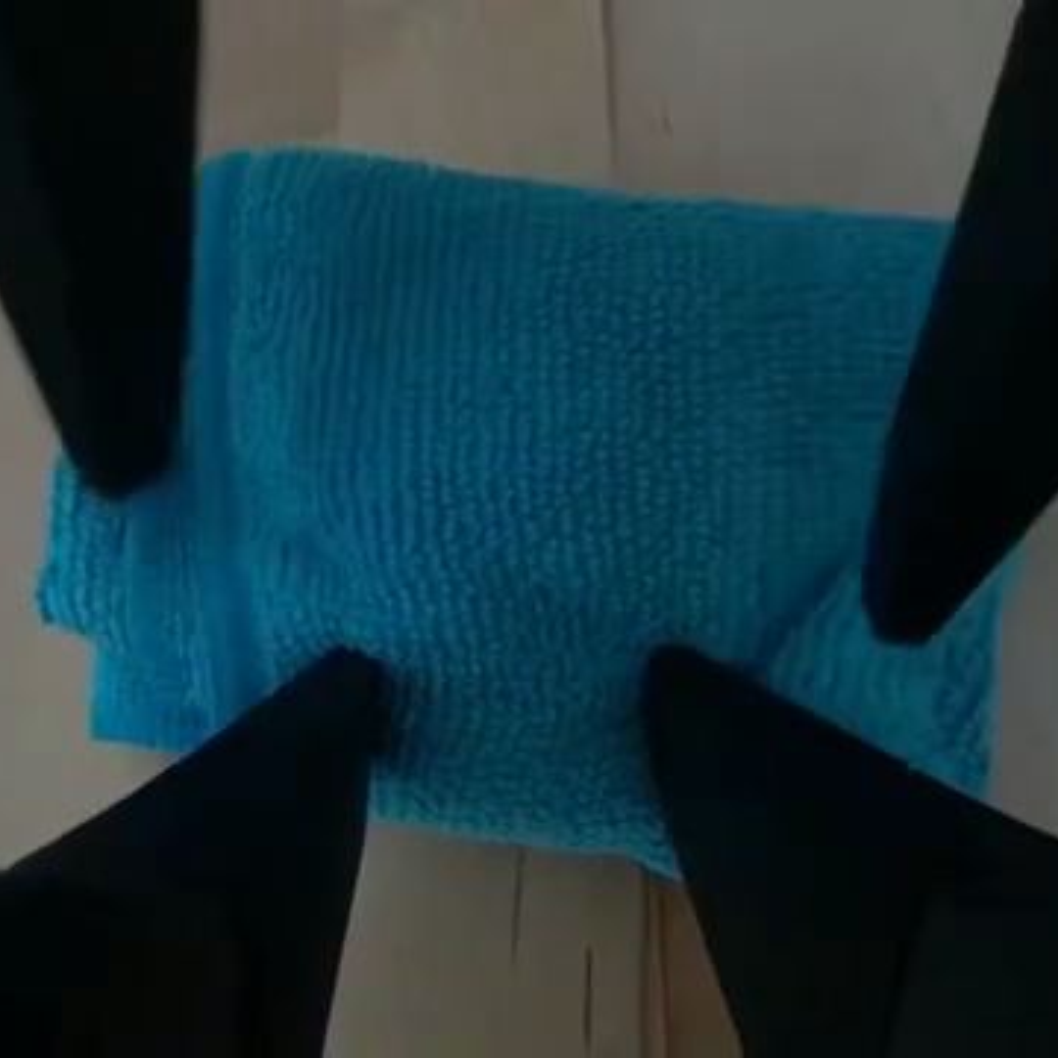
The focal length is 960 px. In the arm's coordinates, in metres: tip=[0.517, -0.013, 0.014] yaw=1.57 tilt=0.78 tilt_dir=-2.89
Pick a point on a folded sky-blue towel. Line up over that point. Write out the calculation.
Folded sky-blue towel: at (524, 442)
Spot straight below the gripper: (533, 704)
Offset right in the picture: about 0.002 m
Offset up in the picture: about 0.028 m
Picture right, in the arm's axes = (cos(yaw), sin(yaw)) = (cos(1.57), sin(1.57)) = (0.001, 1.000)
Picture up, in the arm's axes = (-sin(yaw), cos(yaw)) = (-1.000, 0.001)
Move = offset right * picture right + offset up * picture up = 0.002 * (0.001, 1.000) + 0.028 * (-1.000, 0.001) = (-0.028, 0.002) m
New position = tip + move = (0.517, -0.013) + (-0.028, 0.002) = (0.489, -0.011) m
Length of the move = sqrt((-0.028)^2 + 0.002^2) = 0.028 m
Lined up before the move (within 0.02 m)? 0.028 >= 0.02, so no
